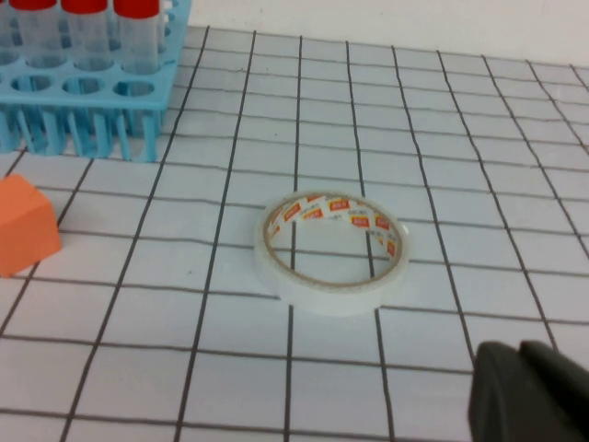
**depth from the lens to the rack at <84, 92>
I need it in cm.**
~41cm

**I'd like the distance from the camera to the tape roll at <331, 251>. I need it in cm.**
~37cm

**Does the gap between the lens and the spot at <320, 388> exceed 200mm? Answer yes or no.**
yes

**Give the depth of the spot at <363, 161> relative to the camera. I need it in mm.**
~460mm

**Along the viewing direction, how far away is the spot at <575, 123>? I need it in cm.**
~54cm

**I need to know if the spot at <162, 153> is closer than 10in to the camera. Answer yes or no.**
no

